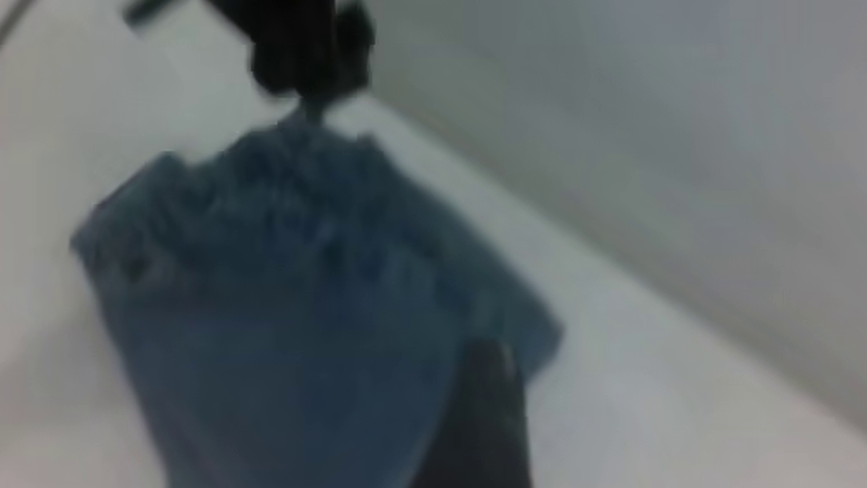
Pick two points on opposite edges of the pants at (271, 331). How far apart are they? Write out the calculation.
Real size ~ 22.7 cm
Opposite edges: (154, 441), (424, 189)
Size in the image = sqrt((424 - 154)**2 + (441 - 189)**2) = 369 px
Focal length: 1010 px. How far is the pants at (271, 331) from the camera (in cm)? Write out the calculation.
Depth = focal length * real size / size in the image = 1010 * 22.7 / 369 = 62.1 cm
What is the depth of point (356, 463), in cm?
54.8
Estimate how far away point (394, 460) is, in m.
0.557
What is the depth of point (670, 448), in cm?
61.9
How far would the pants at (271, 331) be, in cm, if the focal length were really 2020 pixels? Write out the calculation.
Depth = focal length * real size / size in the image = 2020 * 22.7 / 369 = 124.3 cm
